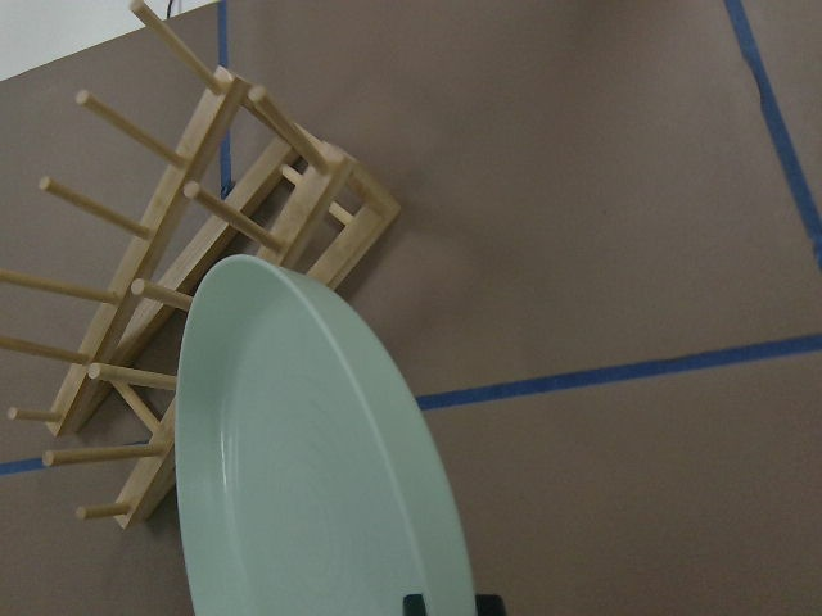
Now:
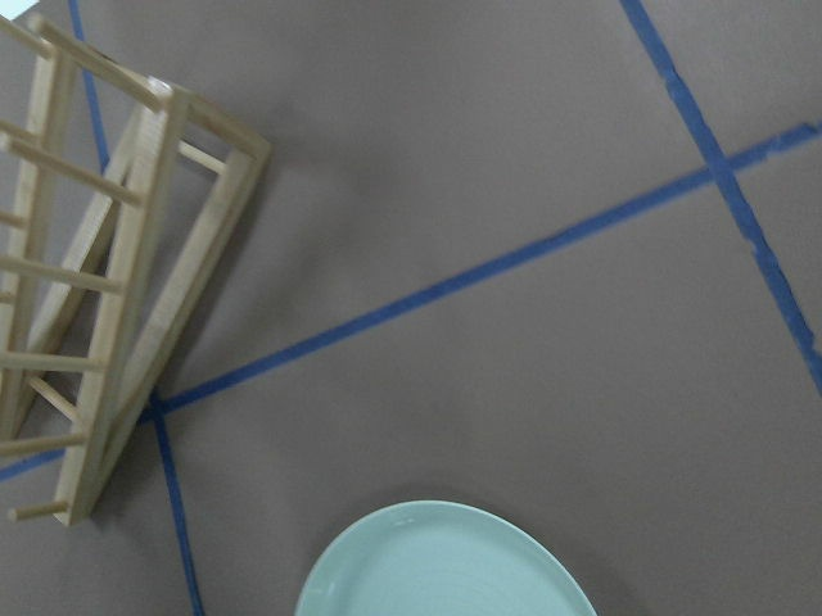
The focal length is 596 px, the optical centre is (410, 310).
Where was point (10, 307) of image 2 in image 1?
[114, 309]
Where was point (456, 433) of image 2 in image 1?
[538, 530]
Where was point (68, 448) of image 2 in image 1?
[145, 457]
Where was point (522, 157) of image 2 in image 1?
[649, 276]
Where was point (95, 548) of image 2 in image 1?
[146, 557]
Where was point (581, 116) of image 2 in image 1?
[715, 251]
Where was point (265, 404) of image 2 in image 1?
hidden
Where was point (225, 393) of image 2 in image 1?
hidden
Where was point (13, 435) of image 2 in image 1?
[81, 425]
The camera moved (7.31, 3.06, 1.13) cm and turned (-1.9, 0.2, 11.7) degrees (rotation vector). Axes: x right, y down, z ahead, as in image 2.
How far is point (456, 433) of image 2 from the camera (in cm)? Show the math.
Match in image 1: (538, 530)
Lens distortion: small
With the camera's turn undone = (538, 530) rotated by (1.9, -0.2, -11.7) degrees = (574, 478)
Shift in x = 574 - 456 = 118 px
Pixels from centre = 574 - 410 = 164 px
Depth = (focal length * move right - pixels from centre * move ahead) / shift = (596 * 7.31 - 164 * 1.13) / 118 = (4356.76 - 185.32) / 118 = 4171.44 / 118 = 35.4 cm
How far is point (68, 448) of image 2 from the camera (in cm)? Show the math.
Match in image 1: (145, 457)
Lens distortion: small
With the camera's turn undone = (145, 457) rotated by (1.9, -0.2, -11.7) degrees = (178, 487)
Shift in x = 178 - 68 = 110 px
Pixels from centre = 178 - 410 = -232 px
Depth = (focal length * move right - pixels from centre * move ahead) / shift = (596 * 7.31 - (-232) * 1.13) / 110 = (4356.76 - (-262.16)) / 110 = 4618.92 / 110 = 42.0 cm
